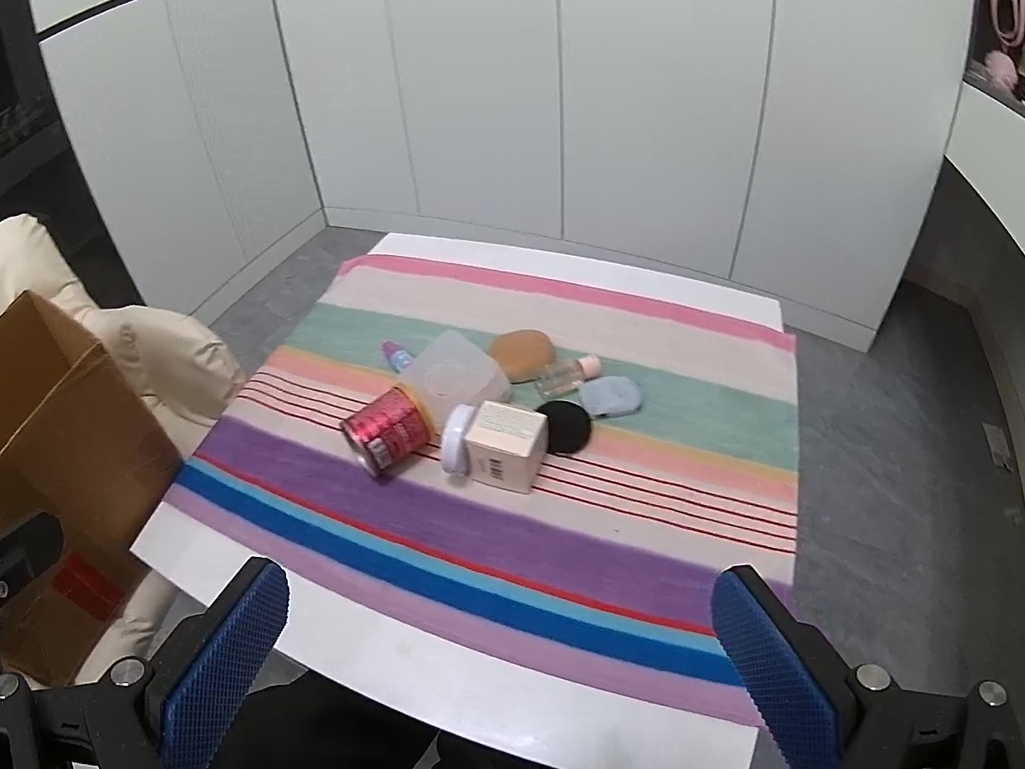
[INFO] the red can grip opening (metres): 0.064
